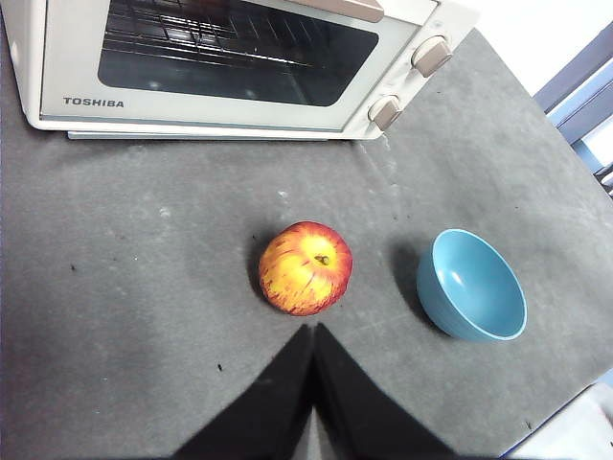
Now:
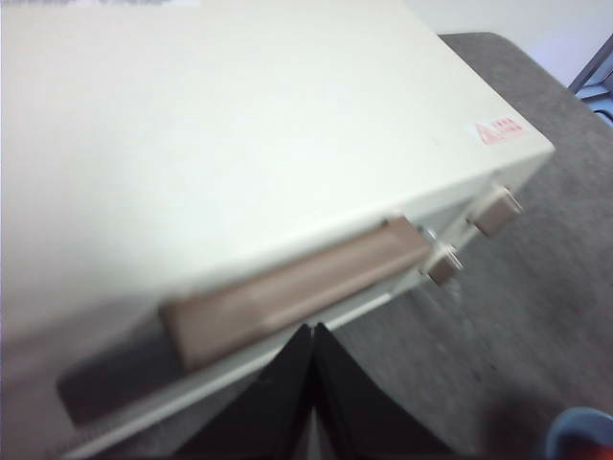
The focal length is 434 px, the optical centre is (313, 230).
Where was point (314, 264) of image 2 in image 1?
out of view
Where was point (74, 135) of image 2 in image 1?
out of view
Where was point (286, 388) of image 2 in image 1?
on the gripper
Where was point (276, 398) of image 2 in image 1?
on the gripper
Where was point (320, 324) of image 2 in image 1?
on the gripper
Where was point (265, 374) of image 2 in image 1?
on the gripper
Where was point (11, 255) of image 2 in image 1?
out of view
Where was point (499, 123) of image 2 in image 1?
out of view
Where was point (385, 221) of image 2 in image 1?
out of view
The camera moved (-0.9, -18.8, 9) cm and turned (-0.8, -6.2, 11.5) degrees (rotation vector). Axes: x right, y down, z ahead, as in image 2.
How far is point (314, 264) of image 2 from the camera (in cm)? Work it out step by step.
Match in image 1: out of view, so can't triangulate
Estimated depth: about 19.8 cm
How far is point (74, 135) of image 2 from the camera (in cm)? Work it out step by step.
Match in image 1: out of view, so can't triangulate
Estimated depth: about 19.0 cm
